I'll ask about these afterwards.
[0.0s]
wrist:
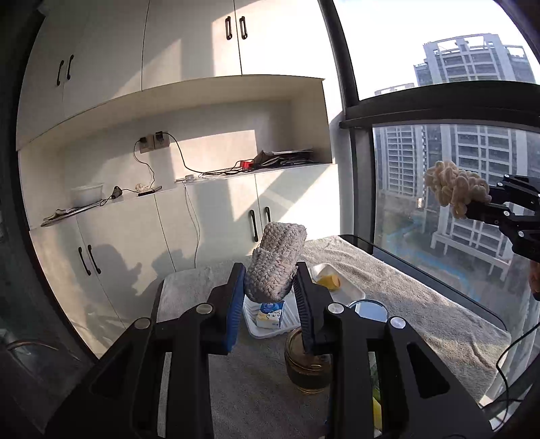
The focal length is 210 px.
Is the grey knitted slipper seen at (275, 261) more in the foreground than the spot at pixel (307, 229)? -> yes
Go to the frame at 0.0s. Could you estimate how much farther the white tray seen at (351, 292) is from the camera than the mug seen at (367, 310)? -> 194 mm
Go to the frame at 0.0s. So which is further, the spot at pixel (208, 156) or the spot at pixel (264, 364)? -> the spot at pixel (208, 156)
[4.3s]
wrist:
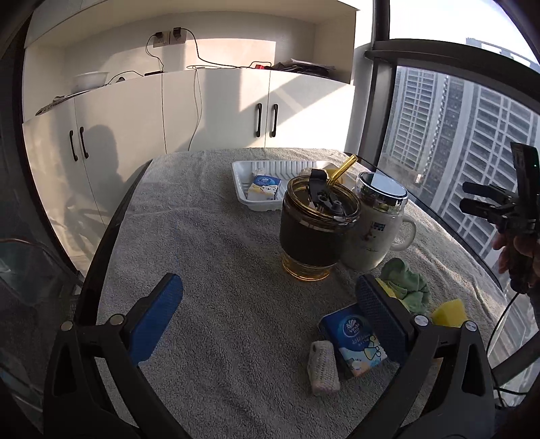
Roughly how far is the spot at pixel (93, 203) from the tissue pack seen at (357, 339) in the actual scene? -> 1023 mm
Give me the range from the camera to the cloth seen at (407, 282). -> 190 mm
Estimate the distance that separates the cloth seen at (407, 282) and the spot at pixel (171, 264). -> 298 mm
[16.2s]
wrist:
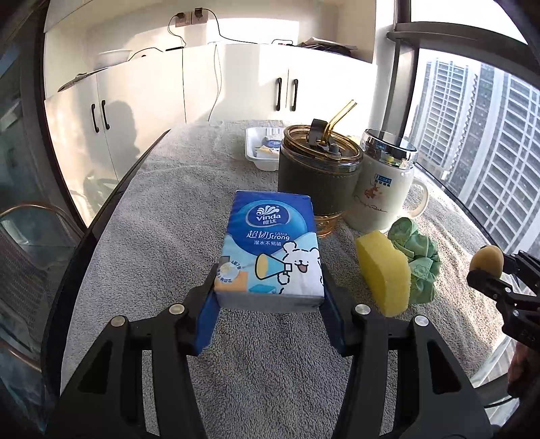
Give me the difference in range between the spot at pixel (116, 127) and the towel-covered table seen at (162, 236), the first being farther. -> 404 mm
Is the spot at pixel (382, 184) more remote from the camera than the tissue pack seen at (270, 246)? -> yes
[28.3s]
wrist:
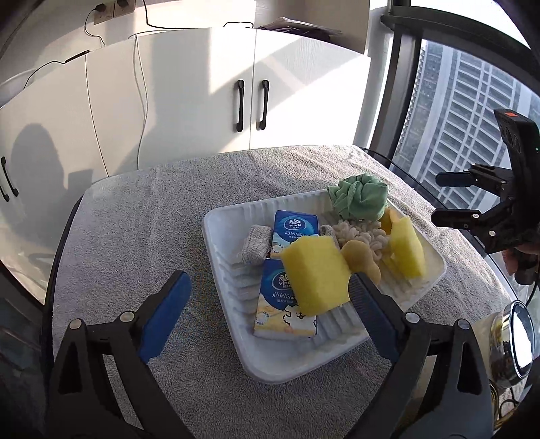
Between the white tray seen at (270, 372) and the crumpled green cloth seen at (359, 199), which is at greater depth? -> the crumpled green cloth
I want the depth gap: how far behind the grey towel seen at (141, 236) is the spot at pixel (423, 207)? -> 110 mm
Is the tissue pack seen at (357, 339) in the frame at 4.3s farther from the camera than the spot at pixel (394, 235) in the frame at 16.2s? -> no
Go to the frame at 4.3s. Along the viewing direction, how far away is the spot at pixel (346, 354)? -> 152 mm
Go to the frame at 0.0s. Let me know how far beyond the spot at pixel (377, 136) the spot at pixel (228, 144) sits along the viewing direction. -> 297 mm
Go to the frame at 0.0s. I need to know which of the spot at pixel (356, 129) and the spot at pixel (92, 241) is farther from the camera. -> the spot at pixel (356, 129)
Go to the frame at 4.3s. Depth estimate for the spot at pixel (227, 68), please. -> 579 mm
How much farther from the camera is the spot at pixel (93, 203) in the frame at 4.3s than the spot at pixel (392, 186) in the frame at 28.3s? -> 295 mm
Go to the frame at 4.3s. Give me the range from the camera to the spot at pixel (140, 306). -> 71 mm
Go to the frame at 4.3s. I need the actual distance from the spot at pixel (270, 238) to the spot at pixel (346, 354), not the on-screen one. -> 204 mm
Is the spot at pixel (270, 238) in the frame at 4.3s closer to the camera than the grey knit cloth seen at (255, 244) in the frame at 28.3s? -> no
